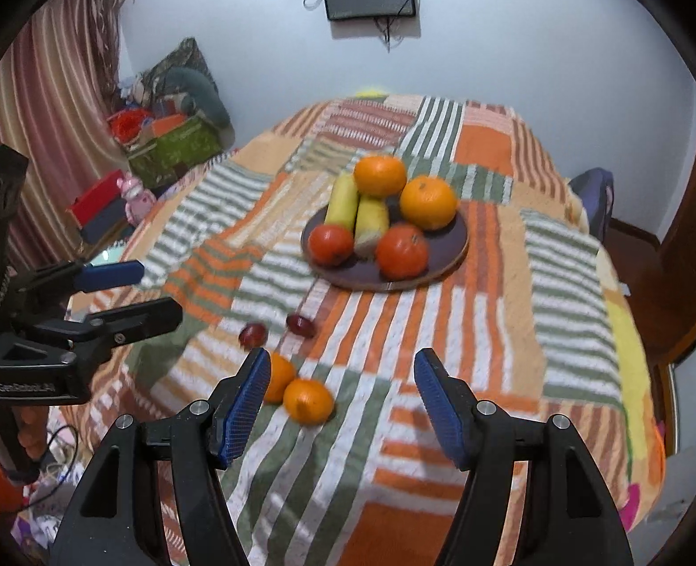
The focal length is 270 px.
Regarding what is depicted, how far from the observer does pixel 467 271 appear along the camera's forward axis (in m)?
0.260

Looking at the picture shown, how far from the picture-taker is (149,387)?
0.182 metres

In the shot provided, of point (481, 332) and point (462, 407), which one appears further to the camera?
point (481, 332)

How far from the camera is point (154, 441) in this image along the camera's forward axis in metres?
0.056

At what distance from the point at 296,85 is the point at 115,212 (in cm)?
107.0

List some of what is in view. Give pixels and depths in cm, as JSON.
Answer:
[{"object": "plate", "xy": [437, 268], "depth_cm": 25.2}]

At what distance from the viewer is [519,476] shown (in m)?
0.126

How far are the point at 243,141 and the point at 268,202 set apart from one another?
1.412 metres

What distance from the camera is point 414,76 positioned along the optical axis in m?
1.000

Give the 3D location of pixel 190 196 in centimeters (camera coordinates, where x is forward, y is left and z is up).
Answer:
(39.9, 27.0, 15.0)

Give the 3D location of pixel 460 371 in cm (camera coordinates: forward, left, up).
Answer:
(18.5, -8.4, -6.5)

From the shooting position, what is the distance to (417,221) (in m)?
0.295

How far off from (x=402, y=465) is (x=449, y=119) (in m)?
0.641

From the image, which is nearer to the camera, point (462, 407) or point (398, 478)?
point (462, 407)

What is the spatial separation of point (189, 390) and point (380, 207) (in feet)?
0.894

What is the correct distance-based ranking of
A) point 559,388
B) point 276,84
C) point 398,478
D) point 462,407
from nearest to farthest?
1. point 462,407
2. point 398,478
3. point 559,388
4. point 276,84

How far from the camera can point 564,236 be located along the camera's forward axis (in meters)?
0.274

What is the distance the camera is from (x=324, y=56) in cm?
100.8
